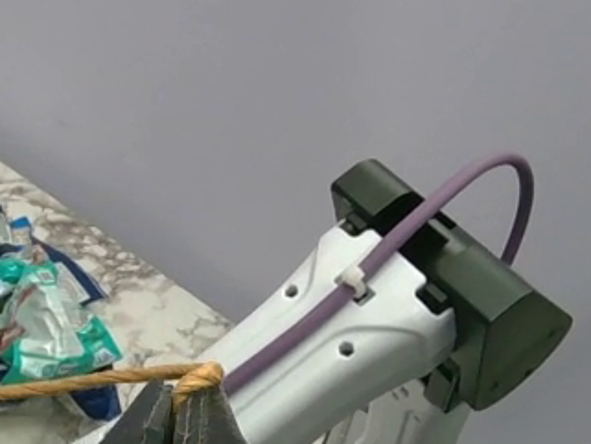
Distance of the spot at pixel column 382, row 312 from the lens? 283 millimeters.
Distance of the spot at pixel column 505, row 273 from the lens? 283 millimeters.
Distance of the spot at pixel column 238, row 142 from the lens? 858 millimeters.
Distance of the spot at pixel column 111, row 118 from the lens? 890 millimeters.
Distance of the spot at pixel column 588, row 288 from the lens? 800 millimeters.
Distance of the spot at pixel column 161, row 297 from the lens? 834 millimeters.
